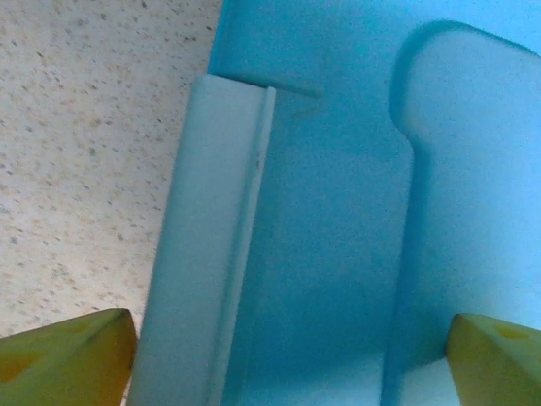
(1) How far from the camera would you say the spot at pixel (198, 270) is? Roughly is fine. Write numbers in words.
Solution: eight centimetres
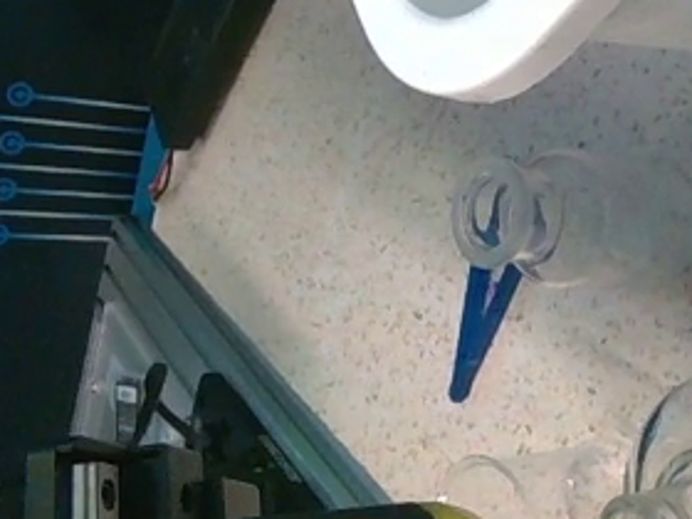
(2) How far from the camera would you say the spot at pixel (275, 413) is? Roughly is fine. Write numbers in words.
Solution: fifty-four centimetres
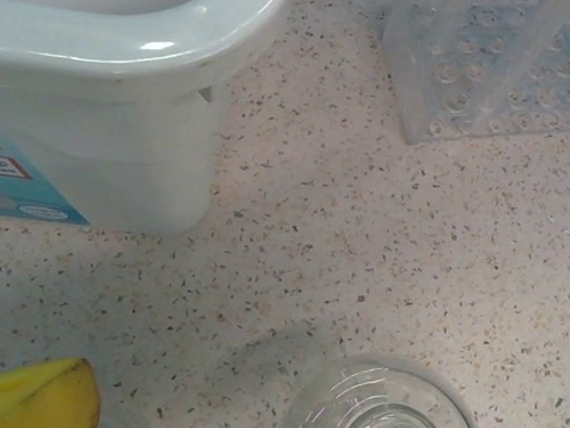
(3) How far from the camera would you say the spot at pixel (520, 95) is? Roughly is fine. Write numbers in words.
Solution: thirty-one centimetres
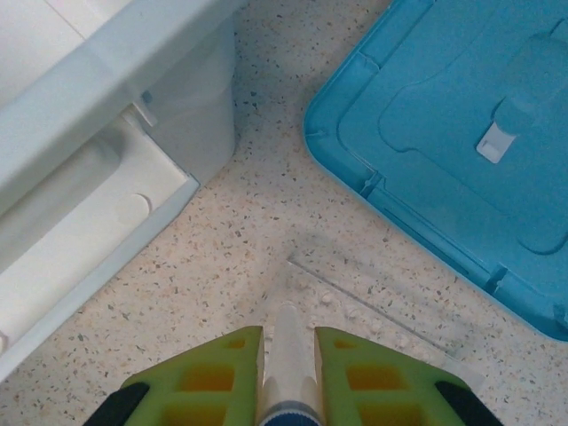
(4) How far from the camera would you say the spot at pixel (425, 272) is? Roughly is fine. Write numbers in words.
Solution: twenty-four centimetres
